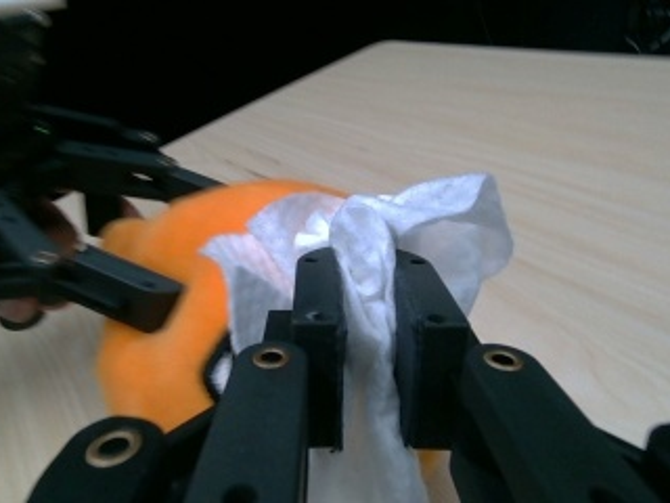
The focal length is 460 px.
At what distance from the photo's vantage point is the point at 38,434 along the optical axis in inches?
8.98

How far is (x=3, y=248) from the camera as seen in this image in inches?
5.97

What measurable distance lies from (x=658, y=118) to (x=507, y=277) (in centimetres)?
21.0

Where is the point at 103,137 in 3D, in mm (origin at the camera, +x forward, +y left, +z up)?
(210, 110, 54)

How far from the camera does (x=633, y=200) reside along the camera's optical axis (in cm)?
28.1

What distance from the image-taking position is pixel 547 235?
271 mm

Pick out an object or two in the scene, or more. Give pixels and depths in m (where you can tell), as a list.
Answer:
- toy (164, 346)
- wipe (413, 229): 0.103 m

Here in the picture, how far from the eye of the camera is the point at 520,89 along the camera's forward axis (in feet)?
1.44

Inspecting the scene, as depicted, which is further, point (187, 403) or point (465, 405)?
point (187, 403)

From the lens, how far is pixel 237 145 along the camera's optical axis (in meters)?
0.47

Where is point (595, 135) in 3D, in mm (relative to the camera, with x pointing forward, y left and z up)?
(348, -194, 87)

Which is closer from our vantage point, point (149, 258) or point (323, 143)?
point (149, 258)

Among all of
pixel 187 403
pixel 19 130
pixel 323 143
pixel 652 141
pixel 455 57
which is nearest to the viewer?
pixel 187 403

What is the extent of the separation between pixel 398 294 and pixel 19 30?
0.19 metres

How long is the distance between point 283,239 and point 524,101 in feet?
1.22

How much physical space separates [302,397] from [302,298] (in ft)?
0.07

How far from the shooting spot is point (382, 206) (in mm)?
101

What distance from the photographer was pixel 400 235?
4.05 inches
